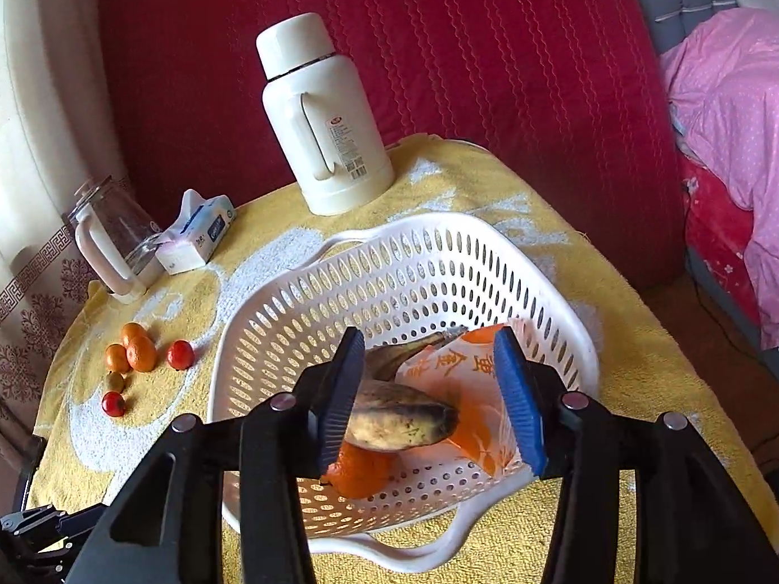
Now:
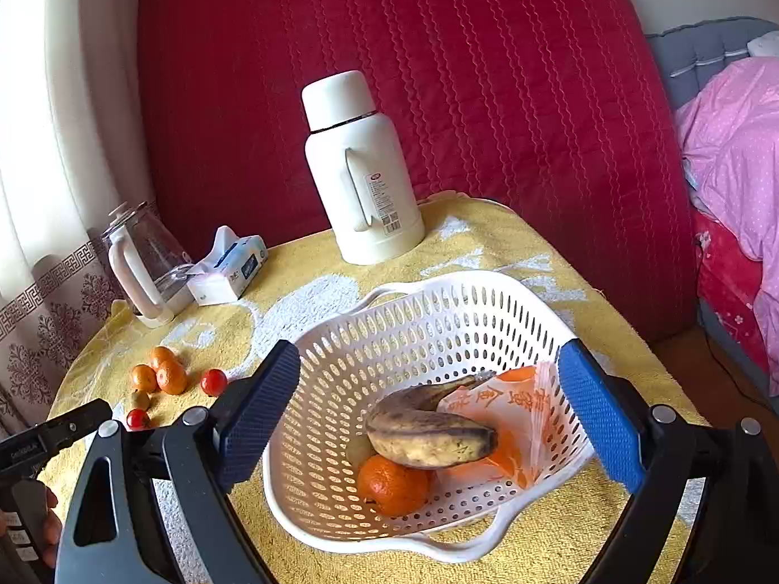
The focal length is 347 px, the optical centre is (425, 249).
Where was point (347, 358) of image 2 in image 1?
[302, 318]
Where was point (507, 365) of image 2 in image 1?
[479, 320]
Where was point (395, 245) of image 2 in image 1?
[361, 191]
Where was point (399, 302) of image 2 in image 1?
[353, 252]
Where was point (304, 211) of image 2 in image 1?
[276, 166]
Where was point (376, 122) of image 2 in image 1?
[334, 64]
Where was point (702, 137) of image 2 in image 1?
[688, 82]
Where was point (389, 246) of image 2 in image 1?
[355, 193]
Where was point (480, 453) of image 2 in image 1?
[435, 436]
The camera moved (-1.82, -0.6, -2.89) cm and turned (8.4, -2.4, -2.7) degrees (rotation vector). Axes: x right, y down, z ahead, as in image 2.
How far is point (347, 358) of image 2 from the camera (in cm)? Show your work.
Same point in image 1: (302, 318)
Lens distortion: too large to triangulate
Depth by eye ≈ 23.9 cm
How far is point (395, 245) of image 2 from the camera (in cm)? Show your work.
Same point in image 1: (361, 191)
Lens distortion: small
Without the rotation = (361, 191) rotated by (-8.4, 2.4, 2.7) degrees = (378, 240)
Parallax in x = 378 − 395 = -17 px
Pixels from centre = 378 − 425 = -47 px
Depth = (focal length × move right − pixels from centre × move ahead) / parallax = (347 × (-1.82) − (-47) × (-2.89)) / (-17) = (-631.54 − 135.83) / (-17) = -767.37 / (-17) = 45.1 cm
